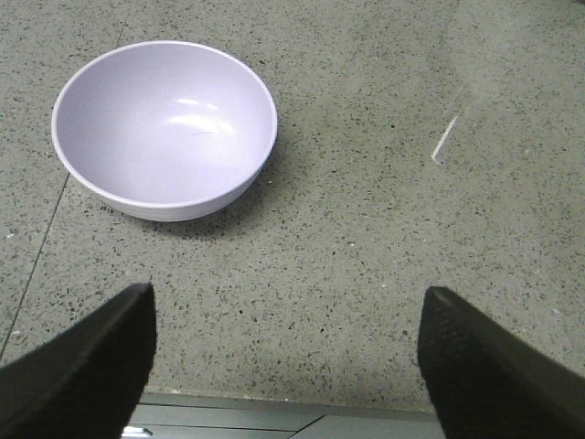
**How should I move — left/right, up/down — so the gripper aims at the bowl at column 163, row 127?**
Go 9.0 cm left and 0.6 cm up.

